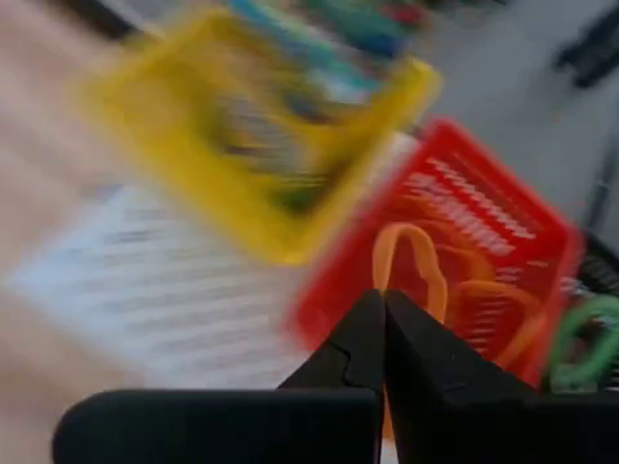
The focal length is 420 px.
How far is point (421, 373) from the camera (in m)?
0.067
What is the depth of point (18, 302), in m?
0.290
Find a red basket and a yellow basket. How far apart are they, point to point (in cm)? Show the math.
Red basket: at (501, 236), depth ~ 26.7 cm
Yellow basket: at (142, 101), depth ~ 19.1 cm
Difference across the image ~ 20.3 cm
Depth difference = 26.7 - 19.1 = 7.6 cm
Straight-line distance = sqrt(difference across the image**2 + depth difference**2) = sqrt(20.3**2 + 7.6**2) = 21.7 cm
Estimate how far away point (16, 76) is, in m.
0.342
